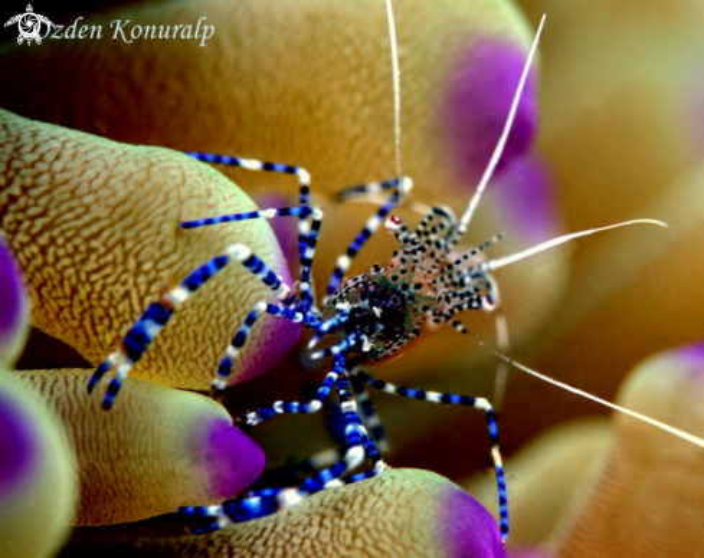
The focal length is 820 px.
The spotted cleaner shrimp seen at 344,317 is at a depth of 4 centimeters.
